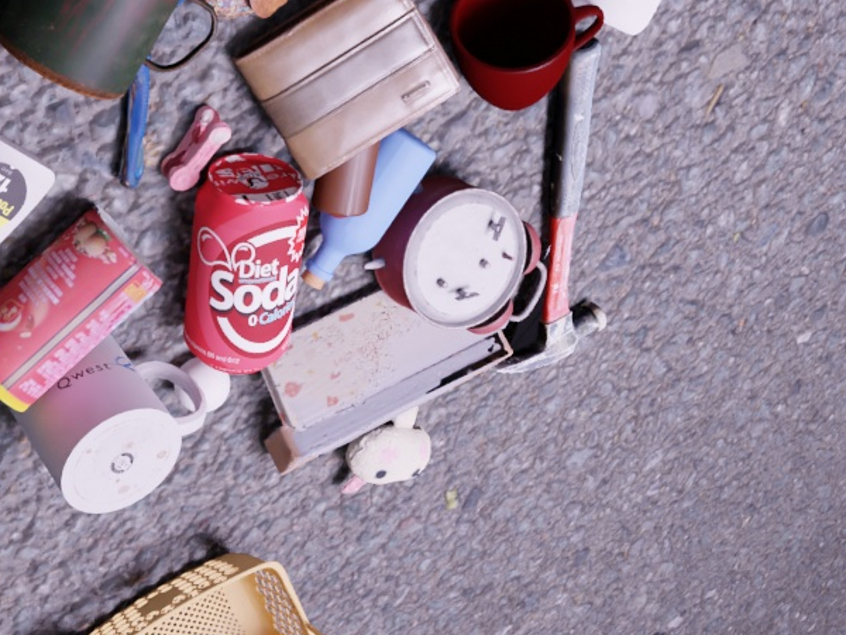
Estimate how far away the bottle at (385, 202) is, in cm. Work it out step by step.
Opposite edges: (422, 140), (305, 279)
Physical size ≈ 13.1 cm
Size in pixels = sqrt((422 - 305)^2 + (279 - 140)^2) = 182 px
Focal length ≈ 1290 px
Depth = focal length * physical size / size in pixels = 1290 * 13.1 / 182 = 92.9 cm
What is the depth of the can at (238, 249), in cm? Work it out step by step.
Opposite edges: (257, 153), (234, 375)
Physical size ≈ 15.1 cm
Size in pixels = sqrt((257 - 234)^2 + (375 - 153)^2) = 223 px
Depth = focal length * physical size / size in pixels = 1290 * 15.1 / 223 = 87.3 cm
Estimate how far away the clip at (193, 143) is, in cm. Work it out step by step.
Opposite edges: (220, 116), (170, 187)
Physical size ≈ 5.6 cm
Size in pixels = sqrt((220 - 170)^2 + (187 - 116)^2) = 87 px
Depth = focal length * physical size / size in pixels = 1290 * 5.6 / 87 = 83.0 cm
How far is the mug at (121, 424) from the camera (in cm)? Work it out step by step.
Opposite edges: (56, 485), (188, 375)
Physical size ≈ 11.4 cm
Size in pixels = sqrt((188 - 56)^2 + (485 - 375)^2) = 172 px
Depth = focal length * physical size / size in pixels = 1290 * 11.4 / 172 = 85.5 cm
